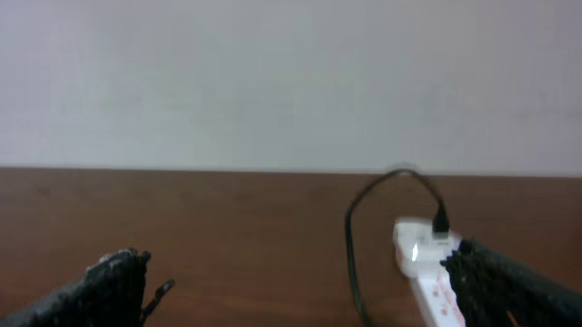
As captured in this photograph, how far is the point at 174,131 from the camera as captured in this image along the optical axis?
634 millimetres

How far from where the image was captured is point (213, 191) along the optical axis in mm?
573

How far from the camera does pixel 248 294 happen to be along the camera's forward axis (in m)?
0.351

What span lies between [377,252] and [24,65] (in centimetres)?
74.0

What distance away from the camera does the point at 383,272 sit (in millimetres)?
376

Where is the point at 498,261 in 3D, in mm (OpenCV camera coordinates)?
(53, 25, 78)

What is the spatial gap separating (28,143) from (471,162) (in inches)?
37.03

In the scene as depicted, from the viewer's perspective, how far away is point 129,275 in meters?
0.083

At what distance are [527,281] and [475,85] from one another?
58.8cm

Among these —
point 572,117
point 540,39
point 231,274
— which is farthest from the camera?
point 572,117

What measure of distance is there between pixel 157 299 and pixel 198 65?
41.2 cm

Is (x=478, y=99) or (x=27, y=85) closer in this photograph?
(x=478, y=99)

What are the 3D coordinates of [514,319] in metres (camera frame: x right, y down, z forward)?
(0.051, 0.036, 0.070)

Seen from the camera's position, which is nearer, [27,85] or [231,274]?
[231,274]

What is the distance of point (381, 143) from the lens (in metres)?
0.614

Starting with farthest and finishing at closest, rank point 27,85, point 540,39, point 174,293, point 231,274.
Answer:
point 27,85 > point 540,39 > point 231,274 > point 174,293

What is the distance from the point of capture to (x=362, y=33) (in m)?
0.537

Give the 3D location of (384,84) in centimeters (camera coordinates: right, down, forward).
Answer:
(17.4, -14.6, 56.9)

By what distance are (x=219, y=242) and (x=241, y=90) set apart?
297 millimetres

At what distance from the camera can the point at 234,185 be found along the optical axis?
1.951ft

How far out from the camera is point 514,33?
0.516 metres

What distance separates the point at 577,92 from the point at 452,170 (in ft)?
0.801
